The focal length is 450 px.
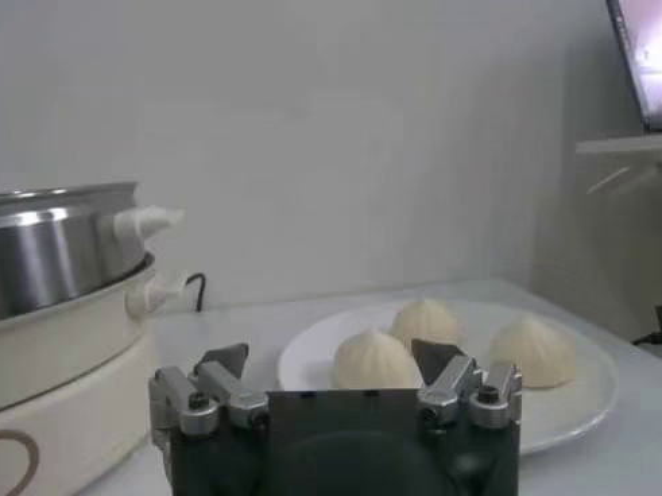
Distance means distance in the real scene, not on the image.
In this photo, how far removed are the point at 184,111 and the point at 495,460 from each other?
2.140ft

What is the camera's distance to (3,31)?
618 mm

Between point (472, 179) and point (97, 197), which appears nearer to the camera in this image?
point (97, 197)

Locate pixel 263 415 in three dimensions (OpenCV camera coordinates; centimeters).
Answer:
(-2.3, 5.6, 14.7)

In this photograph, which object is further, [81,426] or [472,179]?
[472,179]

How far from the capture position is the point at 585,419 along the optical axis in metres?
0.340

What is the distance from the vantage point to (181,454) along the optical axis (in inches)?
5.29

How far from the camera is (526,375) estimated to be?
0.405m

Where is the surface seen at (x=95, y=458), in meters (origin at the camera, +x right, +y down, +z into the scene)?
(-0.176, 0.157, 0.320)

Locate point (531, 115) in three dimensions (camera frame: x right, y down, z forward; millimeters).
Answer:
(324, -214, 725)

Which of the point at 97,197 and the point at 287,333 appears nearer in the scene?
the point at 97,197

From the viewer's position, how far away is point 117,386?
1.100 ft

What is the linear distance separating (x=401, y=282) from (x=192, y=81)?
454 mm

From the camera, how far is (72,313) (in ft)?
0.989

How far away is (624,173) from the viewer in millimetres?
606

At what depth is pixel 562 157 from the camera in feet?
2.443

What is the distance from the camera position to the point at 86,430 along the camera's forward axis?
0.312 m

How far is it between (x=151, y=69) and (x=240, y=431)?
0.643 meters

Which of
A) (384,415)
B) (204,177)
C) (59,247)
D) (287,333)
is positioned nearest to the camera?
(384,415)

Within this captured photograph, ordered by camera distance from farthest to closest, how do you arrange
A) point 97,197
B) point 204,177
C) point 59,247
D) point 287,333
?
point 204,177 → point 287,333 → point 97,197 → point 59,247

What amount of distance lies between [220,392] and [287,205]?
560 mm

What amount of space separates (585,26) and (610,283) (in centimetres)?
43.3

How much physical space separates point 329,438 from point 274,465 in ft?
0.060
